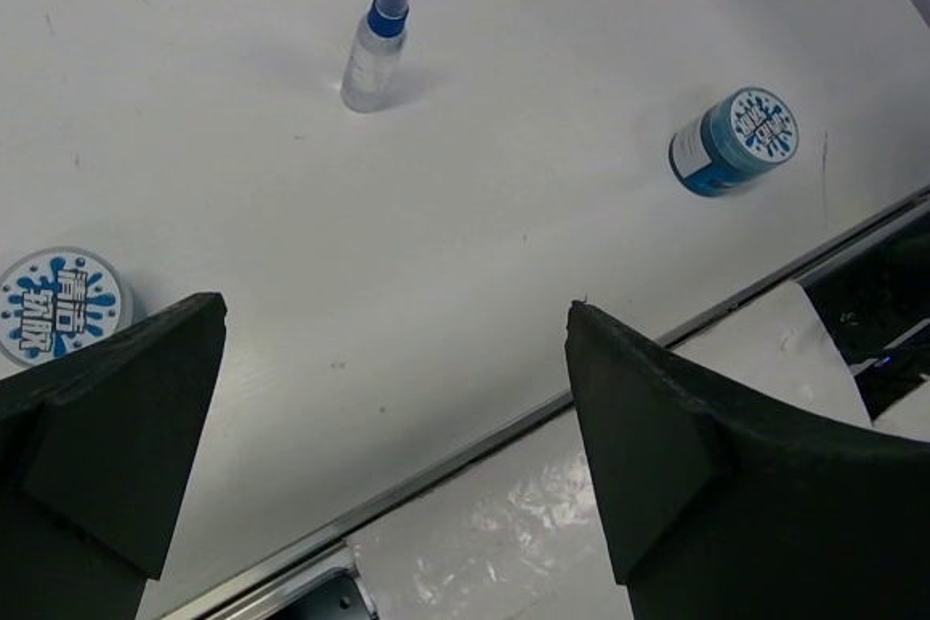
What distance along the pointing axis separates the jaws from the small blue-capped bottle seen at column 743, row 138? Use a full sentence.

The fingertips would come level with the small blue-capped bottle seen at column 743, row 138 after a forward move of 26.4 cm.

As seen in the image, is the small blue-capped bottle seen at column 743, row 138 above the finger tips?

Yes.

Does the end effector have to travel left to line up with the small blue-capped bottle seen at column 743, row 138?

No.

